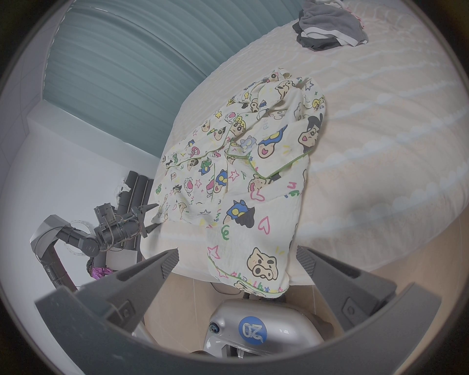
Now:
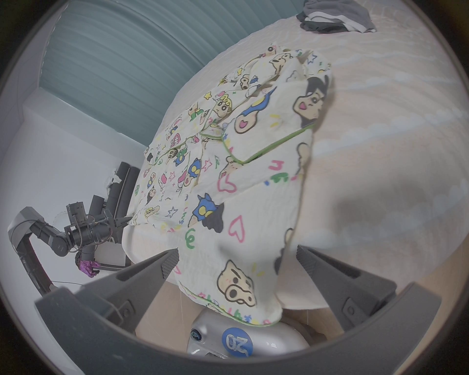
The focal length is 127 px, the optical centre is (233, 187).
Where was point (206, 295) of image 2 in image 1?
[237, 273]
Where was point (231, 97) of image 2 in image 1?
[245, 119]
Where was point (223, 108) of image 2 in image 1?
[238, 129]
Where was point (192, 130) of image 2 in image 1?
[211, 145]
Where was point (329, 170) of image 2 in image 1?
[319, 183]
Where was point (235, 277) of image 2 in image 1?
[259, 259]
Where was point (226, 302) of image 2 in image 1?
[253, 277]
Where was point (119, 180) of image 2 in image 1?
[128, 189]
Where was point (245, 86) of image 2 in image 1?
[255, 109]
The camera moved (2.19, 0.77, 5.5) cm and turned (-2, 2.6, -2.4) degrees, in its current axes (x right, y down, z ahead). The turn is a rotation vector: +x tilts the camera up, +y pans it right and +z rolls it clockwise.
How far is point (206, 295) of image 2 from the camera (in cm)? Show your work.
In image 1: (237, 273)
Lens distortion: too large to triangulate
Estimated depth: about 10.4 cm
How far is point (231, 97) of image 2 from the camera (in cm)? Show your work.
In image 1: (245, 119)
Lens distortion: too large to triangulate
Estimated depth: about 19.8 cm
